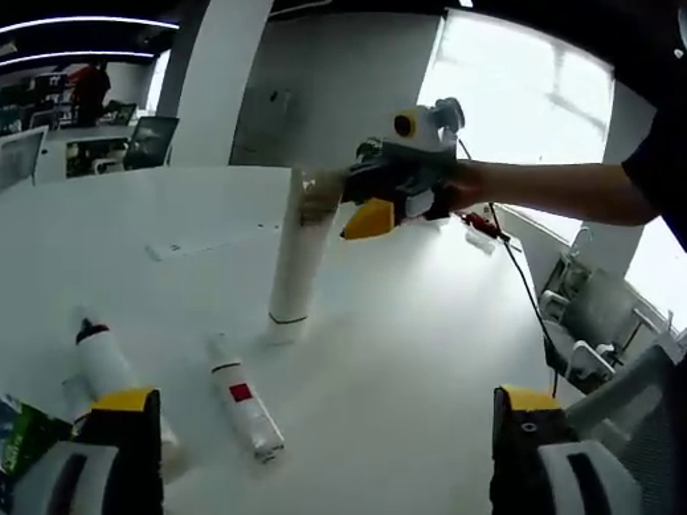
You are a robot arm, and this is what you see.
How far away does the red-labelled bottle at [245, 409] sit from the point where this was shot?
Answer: The camera sees the red-labelled bottle at [245, 409] at a depth of 17.6 centimetres.
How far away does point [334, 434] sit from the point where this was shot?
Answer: The camera sees point [334, 434] at a depth of 20.5 centimetres.
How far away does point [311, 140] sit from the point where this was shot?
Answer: The camera sees point [311, 140] at a depth of 289.3 centimetres.
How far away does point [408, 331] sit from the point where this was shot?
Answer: The camera sees point [408, 331] at a depth of 37.6 centimetres.
